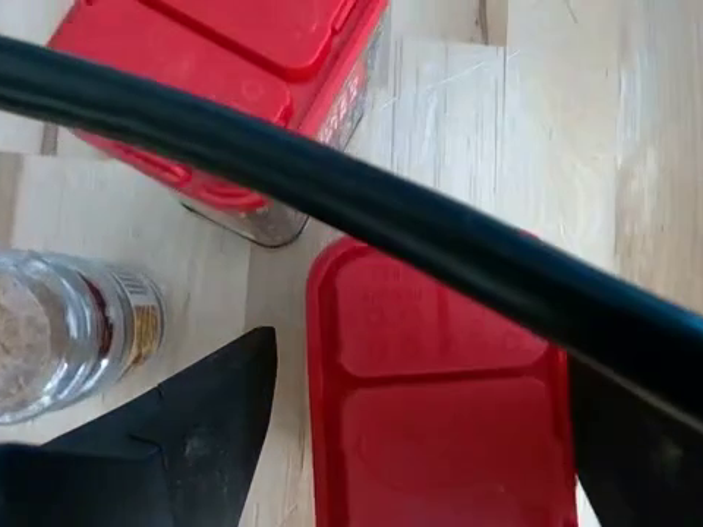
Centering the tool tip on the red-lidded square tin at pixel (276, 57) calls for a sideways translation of 2.6 cm left.
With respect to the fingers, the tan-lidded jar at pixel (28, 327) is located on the left.
